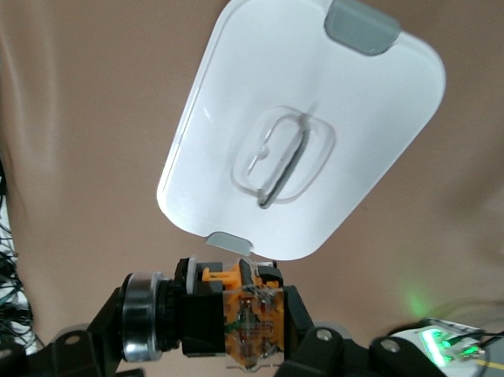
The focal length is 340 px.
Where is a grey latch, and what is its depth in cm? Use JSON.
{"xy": [358, 26], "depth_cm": 29.1}
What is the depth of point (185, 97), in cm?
51.4
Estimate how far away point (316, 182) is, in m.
0.400
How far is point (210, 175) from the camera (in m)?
0.407
